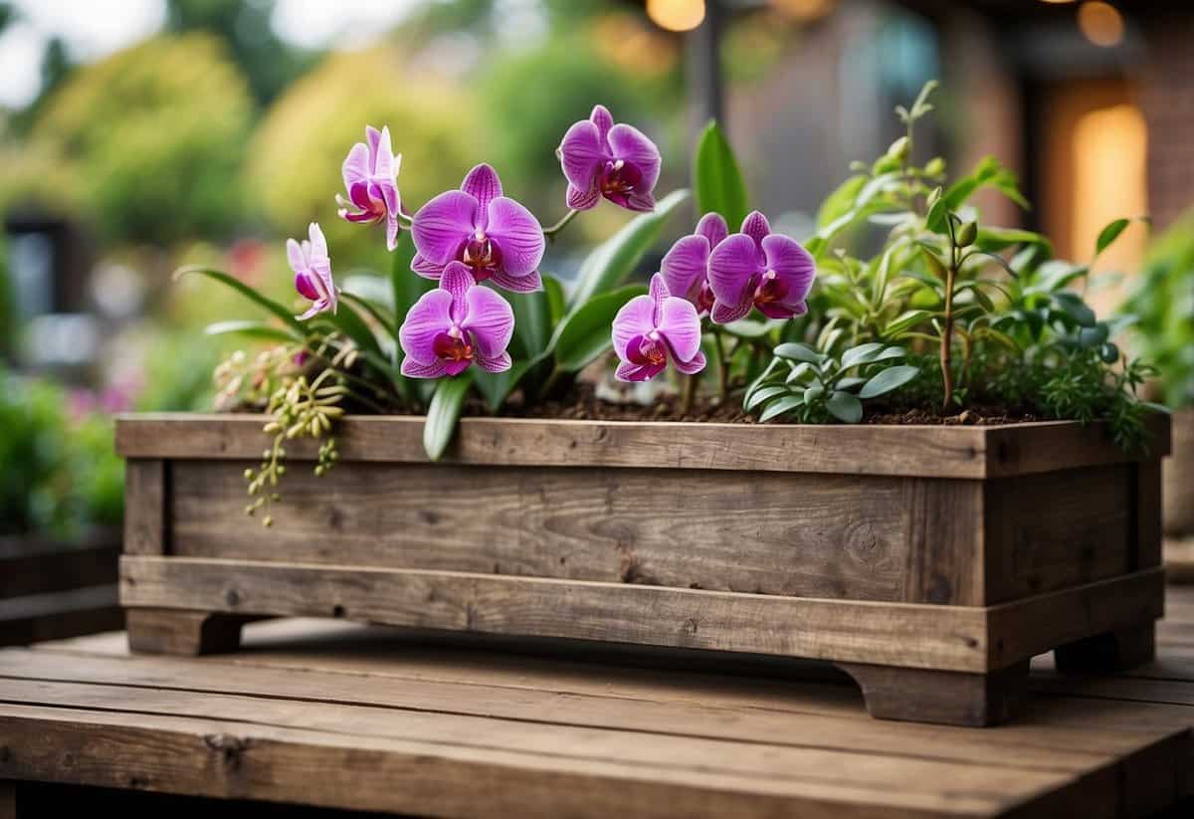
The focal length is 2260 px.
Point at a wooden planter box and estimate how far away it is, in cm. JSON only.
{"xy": [676, 544], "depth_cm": 141.1}
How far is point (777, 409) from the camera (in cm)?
138.1
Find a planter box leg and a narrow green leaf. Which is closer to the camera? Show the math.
Planter box leg: at (939, 693), depth: about 132.9 cm
Narrow green leaf: at (247, 295), depth: about 154.9 cm
Depths: 132.9 < 154.9
Closer to the camera: planter box leg
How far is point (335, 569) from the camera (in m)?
1.531
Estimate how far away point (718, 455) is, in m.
1.385
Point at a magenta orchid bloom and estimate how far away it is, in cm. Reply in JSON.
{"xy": [479, 234], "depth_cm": 139.7}
